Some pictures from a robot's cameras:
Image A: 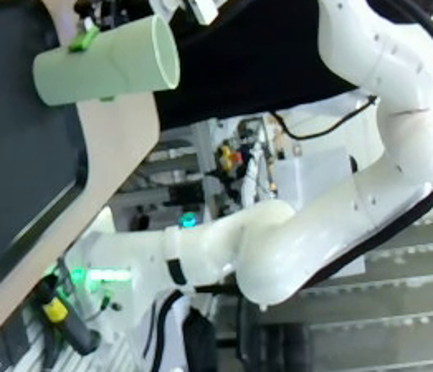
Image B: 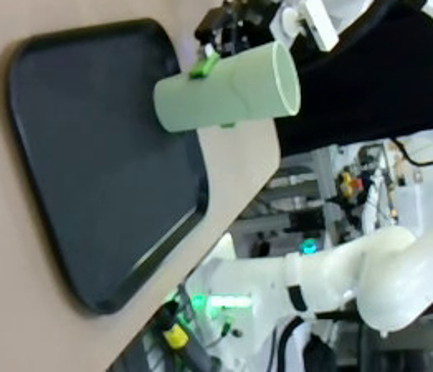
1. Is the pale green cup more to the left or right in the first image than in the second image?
Left.
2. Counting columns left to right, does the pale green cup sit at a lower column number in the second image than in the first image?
No.
